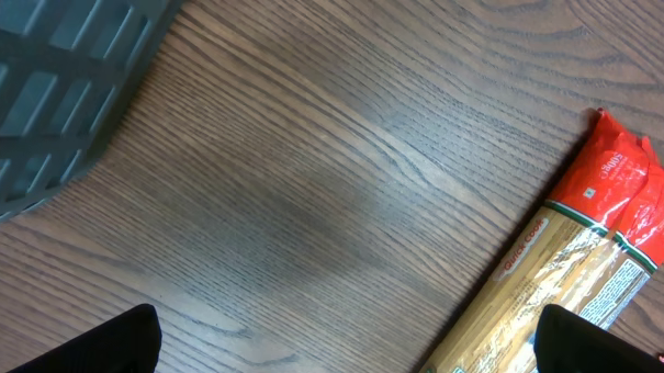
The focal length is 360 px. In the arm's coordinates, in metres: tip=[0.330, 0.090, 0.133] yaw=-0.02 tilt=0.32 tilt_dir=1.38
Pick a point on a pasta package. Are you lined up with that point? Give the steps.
Pasta package: pixel (610, 221)
Going straight down, the gripper lands at: (329, 220)
Offset right in the image ≈ 0.172 m
Offset up in the image ≈ 0.004 m
Image right, in the arm's axes = (cos(yaw), sin(yaw)) = (cos(-0.02), sin(-0.02)) = (1.000, -0.020)
Image up, in the arm's axes = (-sin(yaw), cos(yaw)) = (0.020, 1.000)
Move = offset right × image right + offset up × image up = 0.172 × (1.000, -0.020) + 0.004 × (0.020, 1.000) = (0.172, 0.001) m
New position = tip + move = (0.330, 0.090) + (0.172, 0.001) = (0.502, 0.091) m
Length of the move = √(0.172² + 0.001²) = 0.172 m
Lined up (within 0.02 m)? 0.172 ≥ 0.02, so no
